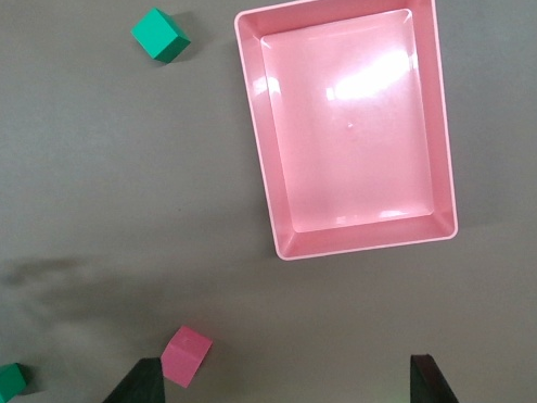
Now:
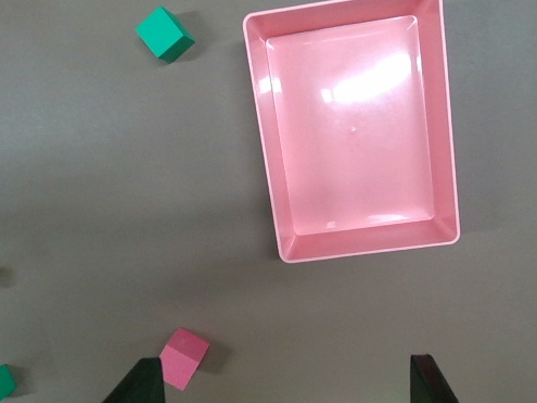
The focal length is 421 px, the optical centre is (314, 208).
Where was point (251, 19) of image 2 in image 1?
[242, 17]
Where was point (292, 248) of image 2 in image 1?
[290, 245]
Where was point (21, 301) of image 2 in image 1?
[28, 301]
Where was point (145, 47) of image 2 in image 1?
[141, 48]
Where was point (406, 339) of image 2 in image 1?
[408, 335]
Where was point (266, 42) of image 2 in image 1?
[261, 41]
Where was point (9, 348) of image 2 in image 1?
[18, 347]
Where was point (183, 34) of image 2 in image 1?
[178, 34]
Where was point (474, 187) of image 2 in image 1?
[474, 181]
